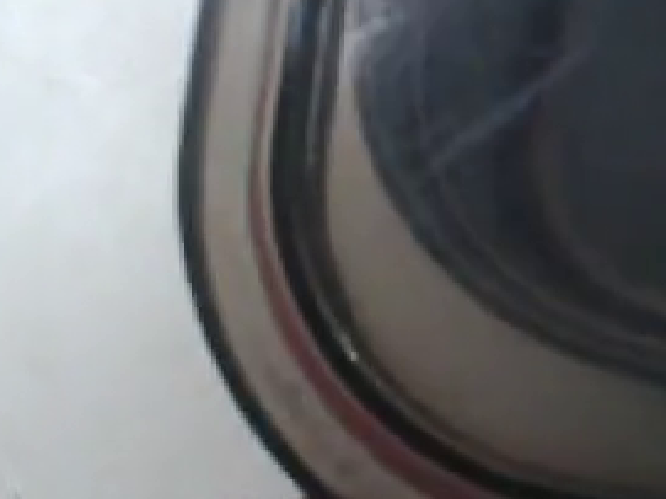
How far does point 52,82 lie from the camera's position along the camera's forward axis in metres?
0.216

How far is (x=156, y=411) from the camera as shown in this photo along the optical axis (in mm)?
200

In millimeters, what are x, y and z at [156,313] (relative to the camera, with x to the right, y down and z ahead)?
(-30, 11, 203)

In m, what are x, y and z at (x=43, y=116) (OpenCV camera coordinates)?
(-0.052, -0.024, 0.216)

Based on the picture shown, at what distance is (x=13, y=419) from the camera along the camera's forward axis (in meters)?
0.207

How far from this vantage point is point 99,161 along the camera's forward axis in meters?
0.211

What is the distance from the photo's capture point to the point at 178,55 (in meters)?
0.210

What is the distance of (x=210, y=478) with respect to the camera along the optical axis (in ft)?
0.642

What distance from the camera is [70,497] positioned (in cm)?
20.2

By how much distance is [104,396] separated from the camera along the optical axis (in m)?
0.203

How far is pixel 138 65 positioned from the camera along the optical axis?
0.212m
